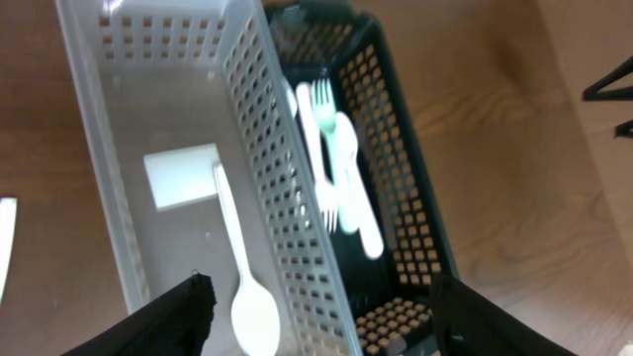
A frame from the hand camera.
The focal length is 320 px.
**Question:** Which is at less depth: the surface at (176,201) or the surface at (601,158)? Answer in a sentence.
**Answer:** From the camera's viewpoint, the closer of the surface at (176,201) and the surface at (601,158) is the surface at (176,201).

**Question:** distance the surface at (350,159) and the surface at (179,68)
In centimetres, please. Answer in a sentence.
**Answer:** The direct distance between the surface at (350,159) and the surface at (179,68) works out to 18.5 centimetres.

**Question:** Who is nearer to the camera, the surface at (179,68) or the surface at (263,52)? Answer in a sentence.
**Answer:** Of the surface at (179,68) and the surface at (263,52), the lower depth value goes to the surface at (263,52).

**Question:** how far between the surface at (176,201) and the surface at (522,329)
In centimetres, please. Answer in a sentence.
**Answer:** As the crow flies, the surface at (176,201) to the surface at (522,329) is 26.0 centimetres.

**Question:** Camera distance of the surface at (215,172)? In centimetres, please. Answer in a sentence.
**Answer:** The surface at (215,172) appears at a camera distance of 28.6 centimetres.

